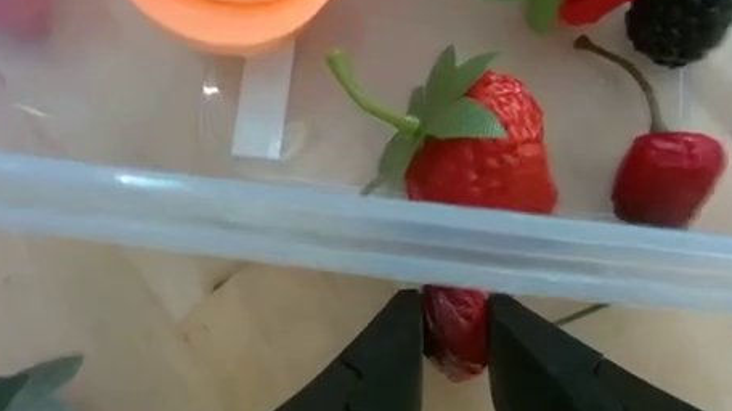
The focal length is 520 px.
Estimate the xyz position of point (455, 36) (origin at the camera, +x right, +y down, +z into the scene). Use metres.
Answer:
(0.024, -0.044, 0.136)

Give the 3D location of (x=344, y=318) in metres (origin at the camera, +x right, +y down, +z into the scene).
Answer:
(-0.005, 0.027, 0.123)

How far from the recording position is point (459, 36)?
0.446ft

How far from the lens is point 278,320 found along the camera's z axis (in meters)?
0.125

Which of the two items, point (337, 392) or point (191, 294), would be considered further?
point (191, 294)

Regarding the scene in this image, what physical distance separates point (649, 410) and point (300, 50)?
0.117 m

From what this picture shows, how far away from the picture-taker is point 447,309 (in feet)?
0.328

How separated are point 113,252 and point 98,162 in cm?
2.4

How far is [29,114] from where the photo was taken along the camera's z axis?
0.147 meters

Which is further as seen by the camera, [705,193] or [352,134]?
[352,134]

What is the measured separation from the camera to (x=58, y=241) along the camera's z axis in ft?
0.449

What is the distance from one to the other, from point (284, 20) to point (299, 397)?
80 millimetres

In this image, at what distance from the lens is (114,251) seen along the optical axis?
13.4 centimetres

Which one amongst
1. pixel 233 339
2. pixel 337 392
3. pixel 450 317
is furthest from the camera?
pixel 233 339

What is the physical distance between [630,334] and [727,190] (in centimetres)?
4.4

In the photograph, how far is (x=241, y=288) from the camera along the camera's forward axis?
12.8 cm

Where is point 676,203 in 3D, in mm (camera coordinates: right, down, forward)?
(67, -1, 106)

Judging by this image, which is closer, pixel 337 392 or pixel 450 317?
pixel 337 392

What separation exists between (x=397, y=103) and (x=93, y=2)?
0.090 meters

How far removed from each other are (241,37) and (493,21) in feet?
0.215

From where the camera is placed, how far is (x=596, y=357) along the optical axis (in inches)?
2.80

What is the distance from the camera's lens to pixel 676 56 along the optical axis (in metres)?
0.115

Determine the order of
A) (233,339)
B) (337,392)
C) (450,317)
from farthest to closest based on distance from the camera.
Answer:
(233,339)
(450,317)
(337,392)
